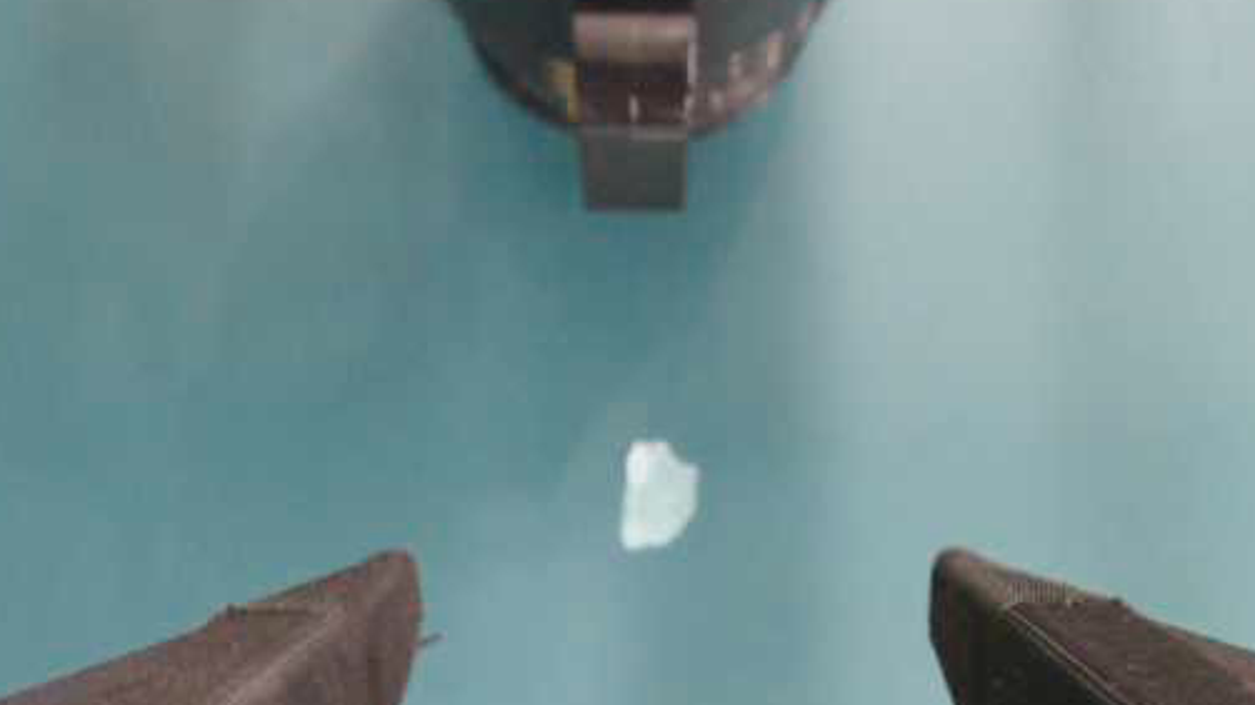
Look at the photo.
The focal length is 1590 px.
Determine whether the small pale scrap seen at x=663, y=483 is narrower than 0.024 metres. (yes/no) yes
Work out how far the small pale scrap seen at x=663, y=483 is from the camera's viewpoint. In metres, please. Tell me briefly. Along the camera's viewing axis, the small pale scrap seen at x=663, y=483 is 0.27 metres out.
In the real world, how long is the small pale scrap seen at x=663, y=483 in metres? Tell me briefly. Measured along its longest side, the small pale scrap seen at x=663, y=483 is about 0.02 metres.
